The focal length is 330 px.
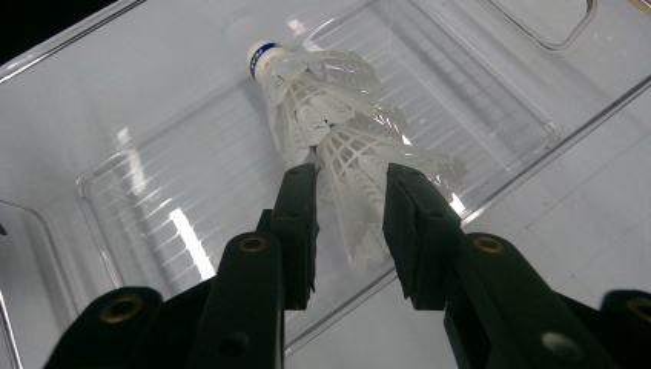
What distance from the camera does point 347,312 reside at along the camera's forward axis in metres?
0.17

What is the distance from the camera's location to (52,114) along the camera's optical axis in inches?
9.04

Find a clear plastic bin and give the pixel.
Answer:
(138, 191)

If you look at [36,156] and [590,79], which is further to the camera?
[36,156]

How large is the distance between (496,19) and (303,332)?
225 mm

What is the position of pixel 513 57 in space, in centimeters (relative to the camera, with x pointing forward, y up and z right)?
(20.5, 7.8, 11.7)

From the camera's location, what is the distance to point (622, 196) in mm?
172

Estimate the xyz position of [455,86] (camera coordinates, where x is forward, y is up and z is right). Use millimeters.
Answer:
(203, 59, 80)

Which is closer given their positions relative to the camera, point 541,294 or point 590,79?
point 541,294

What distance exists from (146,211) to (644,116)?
0.950 feet

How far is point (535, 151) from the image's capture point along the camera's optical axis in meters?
0.18

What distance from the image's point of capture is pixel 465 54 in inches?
8.25

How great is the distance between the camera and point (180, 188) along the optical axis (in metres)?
0.20

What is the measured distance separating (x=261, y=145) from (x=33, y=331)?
16.4 cm

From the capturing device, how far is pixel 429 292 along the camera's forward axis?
7.9 cm

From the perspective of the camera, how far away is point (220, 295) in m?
0.06

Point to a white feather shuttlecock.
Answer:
(330, 116)

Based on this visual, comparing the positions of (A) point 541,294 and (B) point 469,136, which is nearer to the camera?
(A) point 541,294

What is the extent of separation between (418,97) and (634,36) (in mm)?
135
